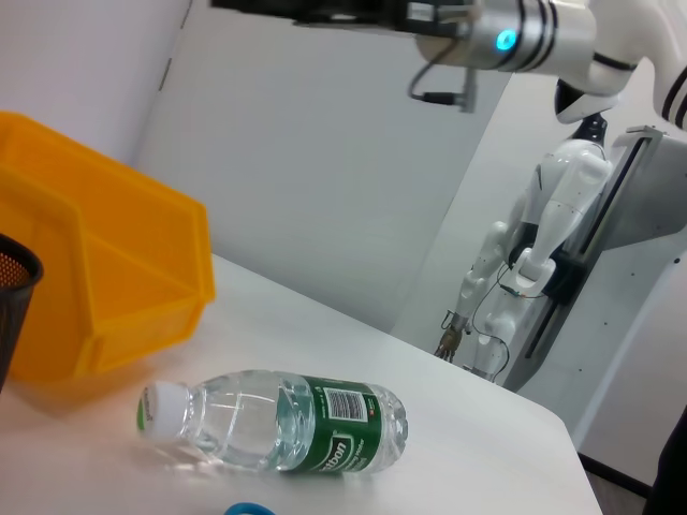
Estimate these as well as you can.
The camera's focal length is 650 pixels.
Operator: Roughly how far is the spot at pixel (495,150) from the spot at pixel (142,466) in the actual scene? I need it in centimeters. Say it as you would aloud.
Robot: Two hundred thirty-one centimetres.
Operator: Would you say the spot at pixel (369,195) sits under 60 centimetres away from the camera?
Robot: No.
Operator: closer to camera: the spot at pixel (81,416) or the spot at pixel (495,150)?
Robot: The spot at pixel (81,416).
